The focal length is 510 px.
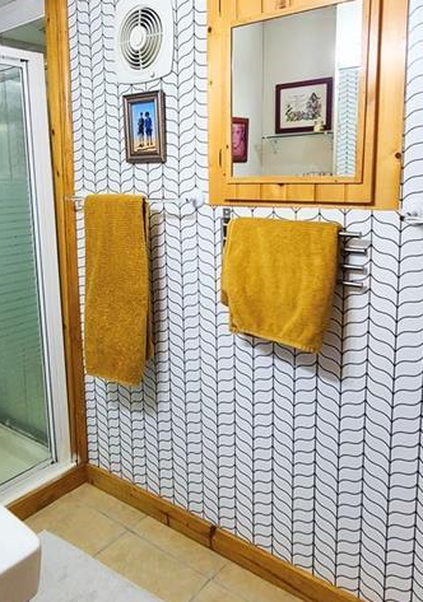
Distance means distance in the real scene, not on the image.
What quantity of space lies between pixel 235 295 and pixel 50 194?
1.01 meters

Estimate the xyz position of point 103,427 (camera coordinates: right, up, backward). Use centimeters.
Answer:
(-47, -55, -225)

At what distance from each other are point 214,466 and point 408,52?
4.77 ft

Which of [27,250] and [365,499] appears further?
[27,250]

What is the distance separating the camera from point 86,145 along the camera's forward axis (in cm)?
199

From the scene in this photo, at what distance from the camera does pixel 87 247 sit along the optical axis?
1.95 metres

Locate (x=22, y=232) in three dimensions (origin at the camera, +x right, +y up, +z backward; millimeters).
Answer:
(-790, 289, -2098)

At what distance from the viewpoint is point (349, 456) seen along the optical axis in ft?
5.10

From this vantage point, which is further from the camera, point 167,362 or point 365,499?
point 167,362

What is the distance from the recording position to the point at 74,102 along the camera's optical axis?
1993 millimetres

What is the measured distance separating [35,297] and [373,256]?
1437 millimetres

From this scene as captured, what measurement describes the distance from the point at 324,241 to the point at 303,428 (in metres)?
0.61

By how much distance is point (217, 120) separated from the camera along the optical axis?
159 cm

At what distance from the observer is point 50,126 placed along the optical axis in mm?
2059

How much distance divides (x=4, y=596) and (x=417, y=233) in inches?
45.8

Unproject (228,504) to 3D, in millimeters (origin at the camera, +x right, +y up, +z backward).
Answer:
(60, -732, -1893)

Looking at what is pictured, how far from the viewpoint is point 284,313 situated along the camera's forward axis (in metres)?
1.48

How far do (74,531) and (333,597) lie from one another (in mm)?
990

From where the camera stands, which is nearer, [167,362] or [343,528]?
[343,528]

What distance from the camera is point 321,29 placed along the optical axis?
1.37 meters

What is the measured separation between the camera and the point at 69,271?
2.16m
